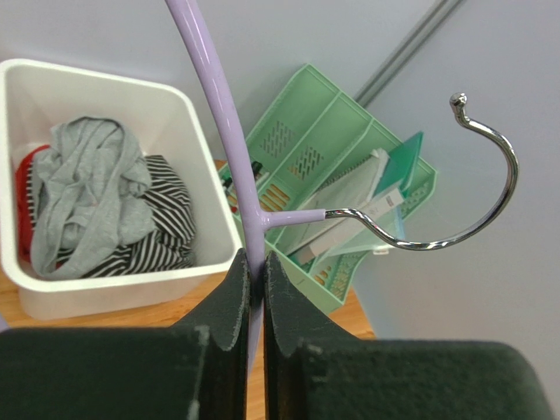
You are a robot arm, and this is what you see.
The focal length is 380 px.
Operator: I'd like to know which is nearer the camera: pixel (75, 255) or pixel (230, 85).
Robot: Pixel (75, 255).
Operator: farther from camera: pixel (361, 164) than pixel (2, 300)? (Y/N)
Robot: Y.
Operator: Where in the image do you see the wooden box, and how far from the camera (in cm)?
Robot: Wooden box not found.
Operator: Locate the grey garment and estimate the distance from the camera (cm).
Robot: (88, 192), 46 centimeters
